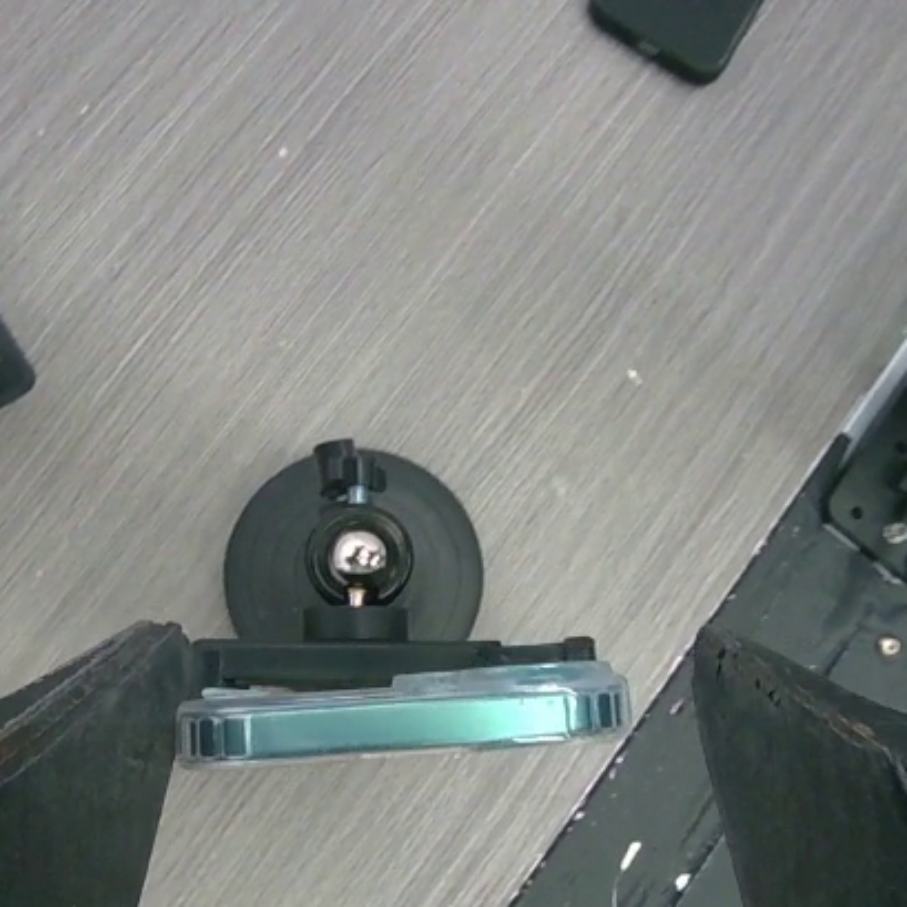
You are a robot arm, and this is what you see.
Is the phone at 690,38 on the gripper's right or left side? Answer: Right
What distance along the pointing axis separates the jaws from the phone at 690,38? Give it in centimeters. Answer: 37.1 cm
